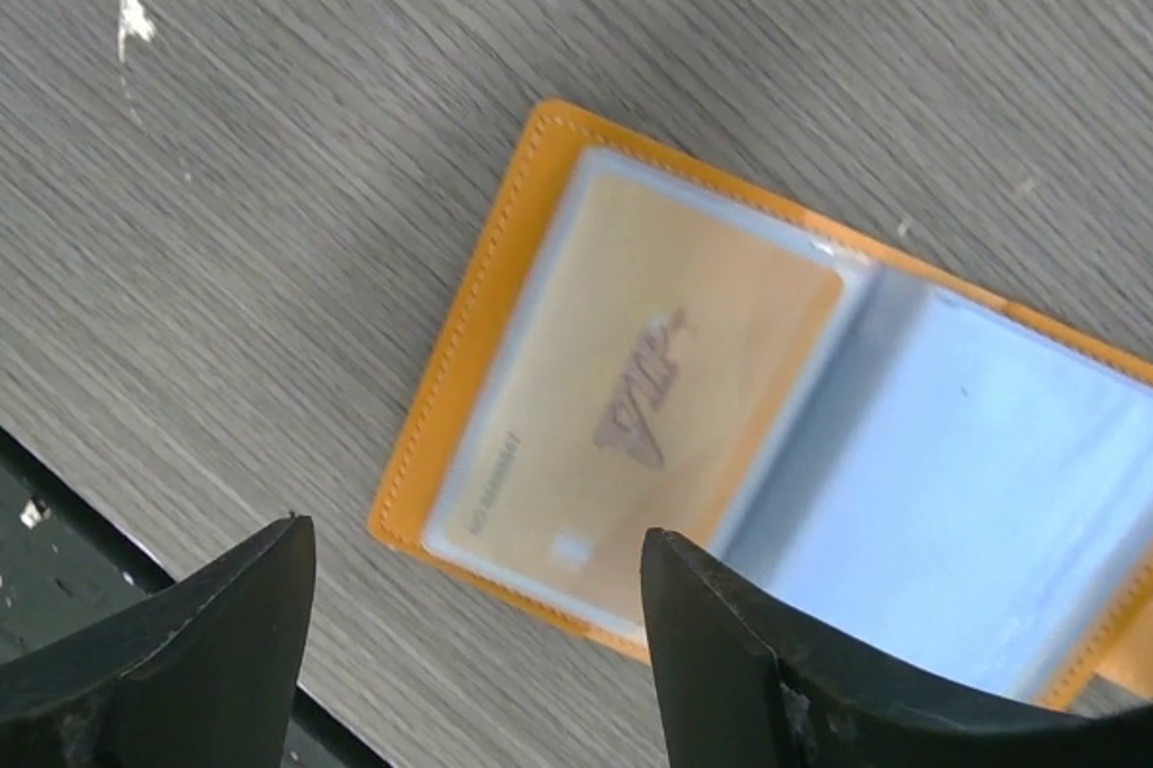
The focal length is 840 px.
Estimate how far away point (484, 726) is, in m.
0.209
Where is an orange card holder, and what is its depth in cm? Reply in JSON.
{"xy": [1152, 643], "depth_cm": 17.3}
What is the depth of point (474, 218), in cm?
17.7
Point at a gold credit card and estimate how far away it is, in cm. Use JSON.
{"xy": [670, 320], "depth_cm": 16.9}
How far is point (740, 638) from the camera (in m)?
0.094
